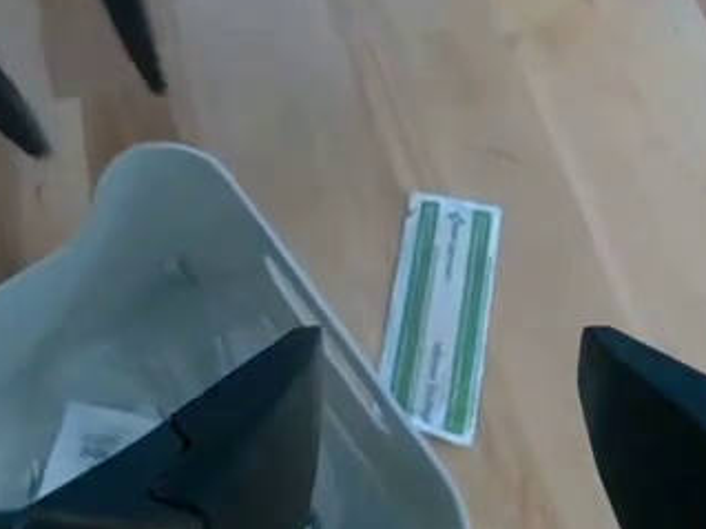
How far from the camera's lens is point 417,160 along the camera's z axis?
0.280 meters

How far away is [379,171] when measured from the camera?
279 mm

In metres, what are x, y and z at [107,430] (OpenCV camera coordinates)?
(-0.079, 0.053, 0.239)

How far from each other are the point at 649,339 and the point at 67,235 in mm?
215

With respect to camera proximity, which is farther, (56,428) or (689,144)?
(689,144)

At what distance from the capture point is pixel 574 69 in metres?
0.294

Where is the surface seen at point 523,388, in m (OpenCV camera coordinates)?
(0.059, 0.042, 0.245)

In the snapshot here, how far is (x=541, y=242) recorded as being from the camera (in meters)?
0.265

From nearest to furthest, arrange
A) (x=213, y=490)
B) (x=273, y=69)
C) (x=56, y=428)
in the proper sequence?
(x=213, y=490), (x=56, y=428), (x=273, y=69)

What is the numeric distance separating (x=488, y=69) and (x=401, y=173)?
0.062 m

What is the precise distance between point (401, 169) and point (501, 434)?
10.6 centimetres

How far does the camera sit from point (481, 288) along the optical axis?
25.9cm

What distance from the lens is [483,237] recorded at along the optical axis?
26.6 cm

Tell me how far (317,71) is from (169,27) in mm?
69

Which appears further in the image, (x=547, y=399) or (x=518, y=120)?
(x=518, y=120)

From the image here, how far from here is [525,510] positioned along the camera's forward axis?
0.230 meters

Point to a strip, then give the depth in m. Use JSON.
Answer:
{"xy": [443, 313], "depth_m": 0.256}

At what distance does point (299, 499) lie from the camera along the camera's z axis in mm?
91
